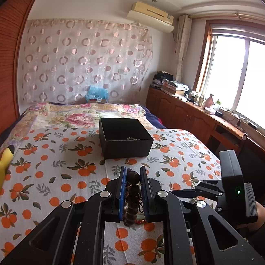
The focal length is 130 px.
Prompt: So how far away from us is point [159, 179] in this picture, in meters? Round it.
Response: 0.28

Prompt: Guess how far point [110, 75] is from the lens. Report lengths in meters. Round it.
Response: 1.99

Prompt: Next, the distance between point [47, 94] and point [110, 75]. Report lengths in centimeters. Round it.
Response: 113

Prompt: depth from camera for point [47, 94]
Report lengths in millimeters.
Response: 1661

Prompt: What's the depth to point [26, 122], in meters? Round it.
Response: 0.77

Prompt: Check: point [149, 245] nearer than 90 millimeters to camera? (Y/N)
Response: N

